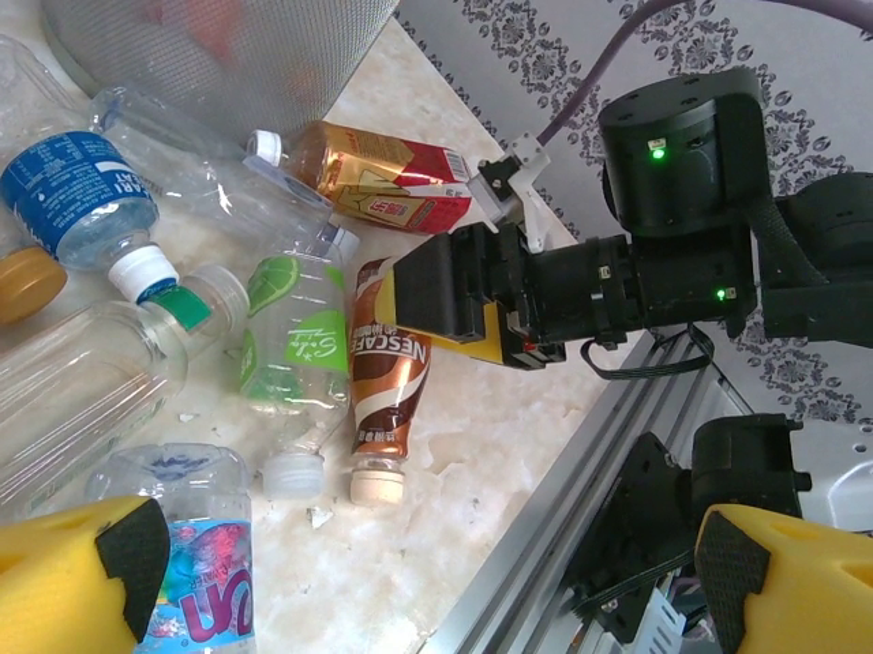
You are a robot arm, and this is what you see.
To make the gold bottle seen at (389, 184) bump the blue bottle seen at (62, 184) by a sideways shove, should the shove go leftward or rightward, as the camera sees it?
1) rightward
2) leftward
2
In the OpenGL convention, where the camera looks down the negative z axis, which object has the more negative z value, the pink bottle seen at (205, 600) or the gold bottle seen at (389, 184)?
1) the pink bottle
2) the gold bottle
2
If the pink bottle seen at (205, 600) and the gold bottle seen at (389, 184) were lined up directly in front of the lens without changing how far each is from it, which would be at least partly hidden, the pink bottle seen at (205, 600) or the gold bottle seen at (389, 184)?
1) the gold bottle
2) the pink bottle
1
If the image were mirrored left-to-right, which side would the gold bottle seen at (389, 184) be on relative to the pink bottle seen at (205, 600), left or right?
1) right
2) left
2
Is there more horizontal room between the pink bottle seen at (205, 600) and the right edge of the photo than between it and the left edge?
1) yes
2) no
1
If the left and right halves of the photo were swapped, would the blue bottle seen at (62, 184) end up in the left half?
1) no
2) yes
1
